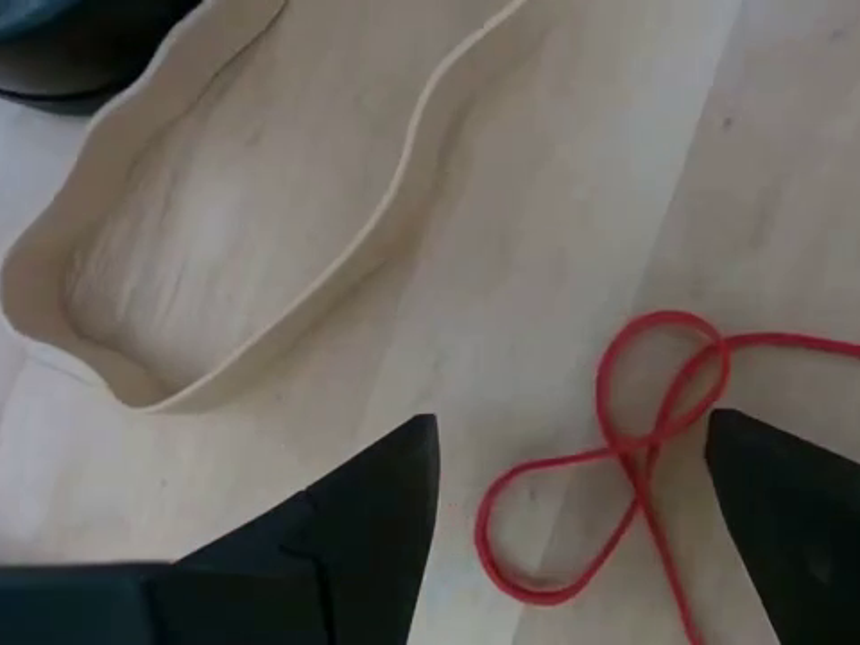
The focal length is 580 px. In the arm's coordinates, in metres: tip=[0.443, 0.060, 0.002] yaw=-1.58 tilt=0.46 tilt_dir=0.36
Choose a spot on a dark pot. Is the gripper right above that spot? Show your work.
Dark pot: pixel (52, 52)
Going straight down, the gripper lands at: (574, 426)
Offset right in the image ≈ -0.108 m
Offset up in the image ≈ 0.079 m
Image right, in the arm's axes = (cos(yaw), sin(yaw)) = (cos(-1.58), sin(-1.58)) = (-0.009, -1.000)
Image up, in the arm's axes = (-sin(yaw), cos(yaw)) = (1.000, -0.009)
Move = offset right × image right + offset up × image up = -0.108 × (-0.009, -1.000) + 0.079 × (1.000, -0.009) = (0.080, 0.107) m
Goal = tip + move = (0.443, 0.060) + (0.080, 0.107) = (0.523, 0.167) m
Length of the move = √(0.080² + 0.107²) = 0.134 m
Lined up (within 0.02 m)? 0.134 ≥ 0.02, so no
